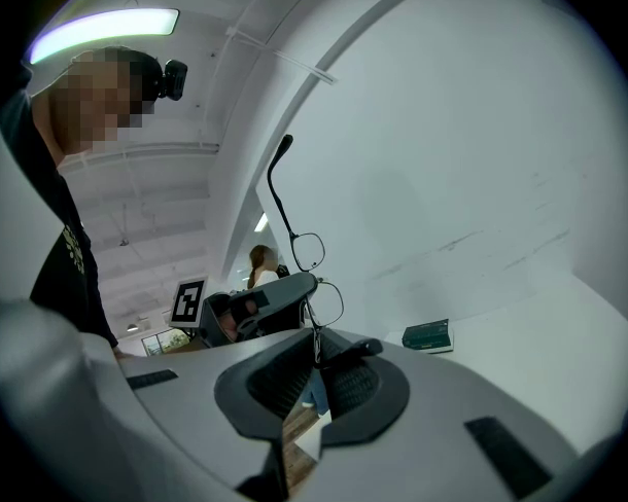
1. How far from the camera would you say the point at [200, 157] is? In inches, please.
Estimated at 78.2 inches.
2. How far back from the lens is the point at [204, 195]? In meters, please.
Depth: 2.660 meters.
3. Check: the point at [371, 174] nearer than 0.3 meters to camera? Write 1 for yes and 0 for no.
0
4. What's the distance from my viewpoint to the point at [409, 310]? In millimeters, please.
I'd estimate 576 millimeters.
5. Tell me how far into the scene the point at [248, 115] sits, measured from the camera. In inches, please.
Roughly 45.2 inches from the viewpoint.
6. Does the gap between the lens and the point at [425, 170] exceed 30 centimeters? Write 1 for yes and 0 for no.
1
